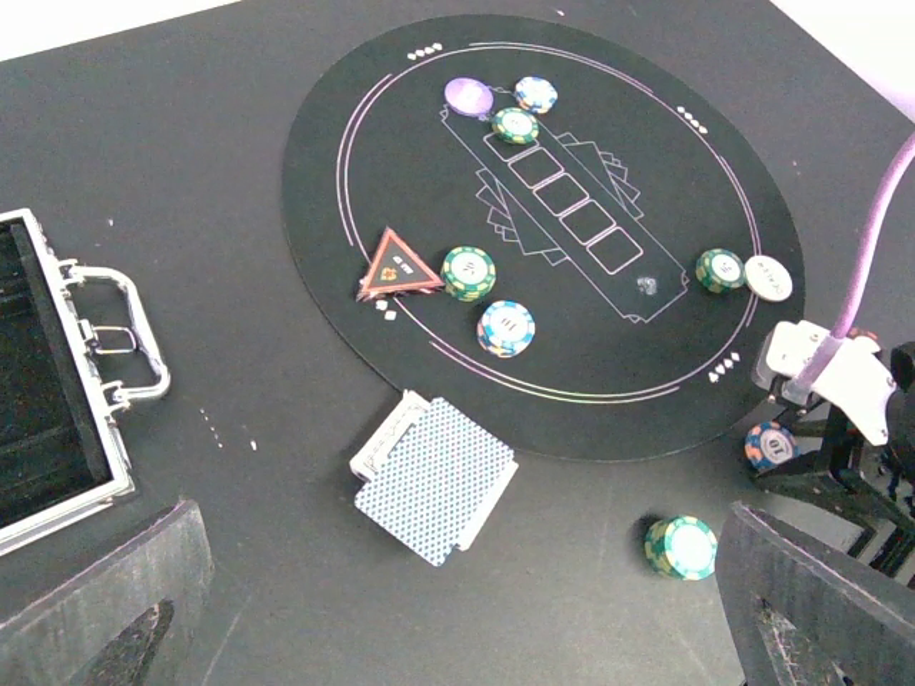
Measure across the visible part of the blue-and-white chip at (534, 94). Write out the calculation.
Real span ≈ 4.0 cm
Edge pixels: (516, 85), (553, 103)
Span in pixels = √((553 − 516)² + (103 − 85)²) = 41 px
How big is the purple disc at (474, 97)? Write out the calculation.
Real span ≈ 4.5 cm
Edge pixels: (446, 97), (492, 97)
Span in pixels = 492 − 446 = 46 px
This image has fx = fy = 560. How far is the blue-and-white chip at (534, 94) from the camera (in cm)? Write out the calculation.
Distance = focal length × real span / span in pixels = 560 × 4.0 / 41 = 54.6 cm
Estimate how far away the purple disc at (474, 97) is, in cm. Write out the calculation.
Distance = focal length × real span / span in pixels = 560 × 4.5 / 46 = 54.8 cm
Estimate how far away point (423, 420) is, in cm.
35.8
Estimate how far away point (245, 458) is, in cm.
36.2
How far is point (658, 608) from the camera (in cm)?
37.3
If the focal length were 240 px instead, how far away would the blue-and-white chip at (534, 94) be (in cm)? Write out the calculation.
Distance = focal length × real span / span in pixels = 240 × 4.0 / 41 = 23.4 cm
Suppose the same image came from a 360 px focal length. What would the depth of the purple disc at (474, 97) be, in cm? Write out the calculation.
Distance = focal length × real span / span in pixels = 360 × 4.5 / 46 = 35.2 cm
